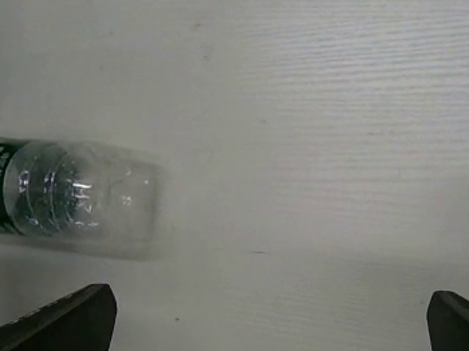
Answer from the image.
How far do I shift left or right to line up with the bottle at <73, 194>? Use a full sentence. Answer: The arm's lateral step to align the jaws with the bottle at <73, 194> is 0.124 metres left.
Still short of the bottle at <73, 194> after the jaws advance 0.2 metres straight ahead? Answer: no
